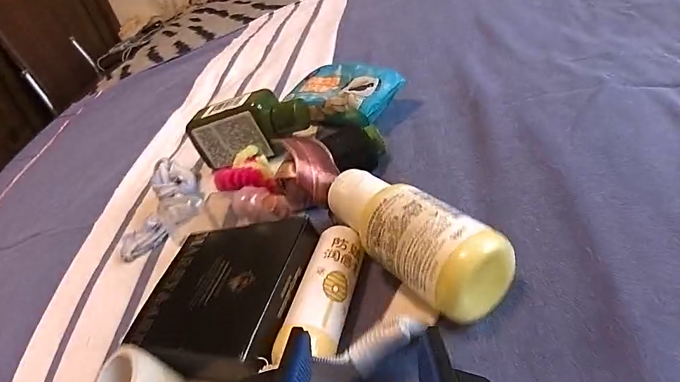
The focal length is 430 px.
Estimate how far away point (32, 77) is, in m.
1.140
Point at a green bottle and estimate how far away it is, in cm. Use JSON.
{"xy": [254, 118], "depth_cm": 24.6}
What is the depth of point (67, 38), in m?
1.385
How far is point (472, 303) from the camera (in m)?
0.129
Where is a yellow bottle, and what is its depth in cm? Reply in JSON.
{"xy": [445, 254], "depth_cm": 12.7}
